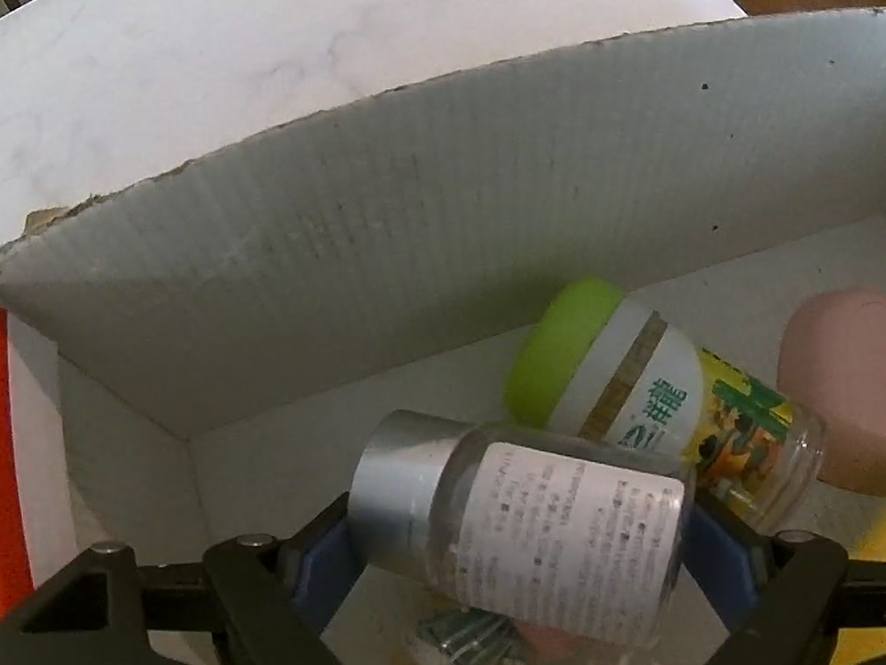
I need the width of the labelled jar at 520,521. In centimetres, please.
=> 3.7
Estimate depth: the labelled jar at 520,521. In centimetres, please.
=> 11.7
